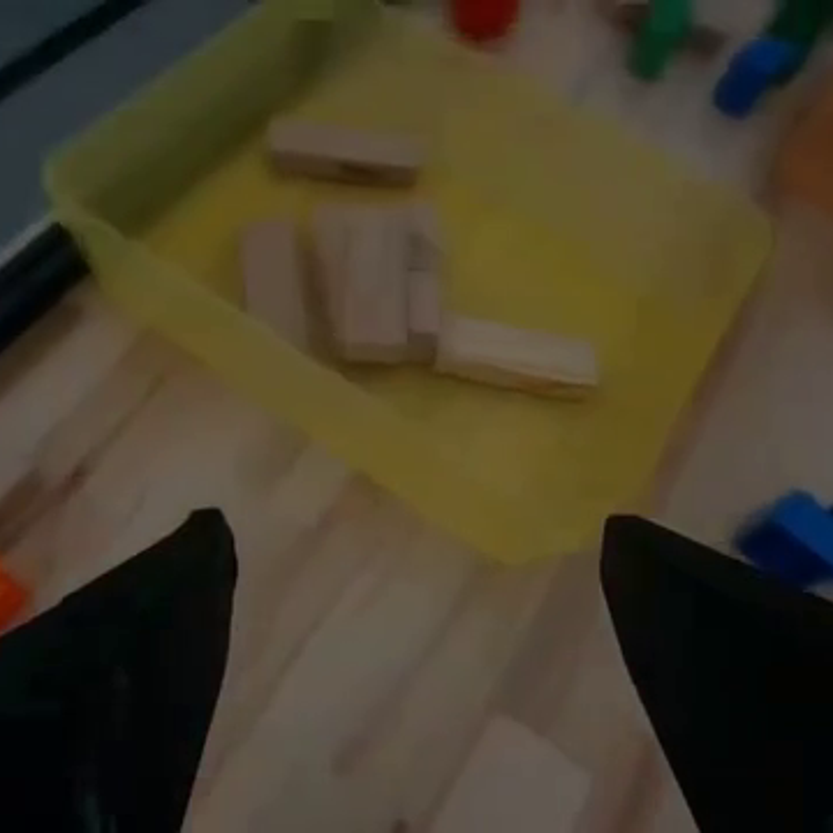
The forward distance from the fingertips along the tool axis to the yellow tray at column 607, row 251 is 291 mm.
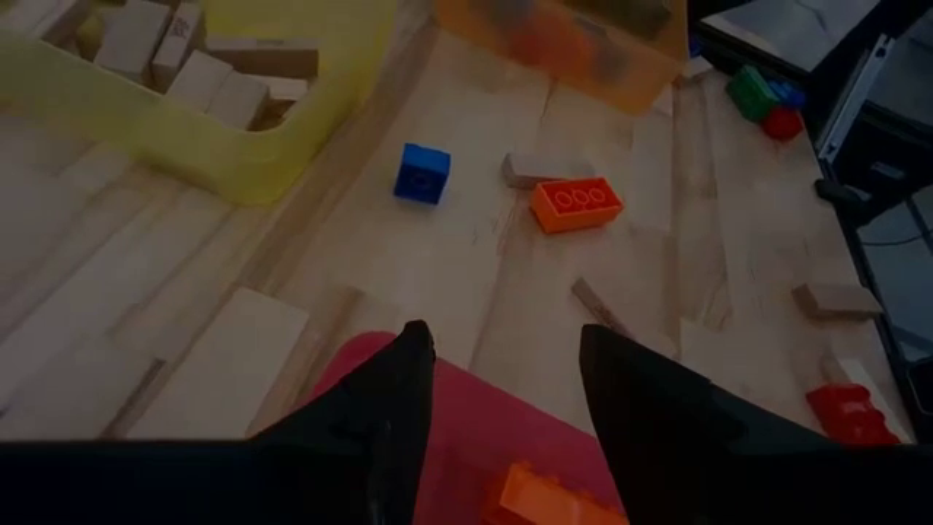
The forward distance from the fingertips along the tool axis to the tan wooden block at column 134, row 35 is 228 mm.
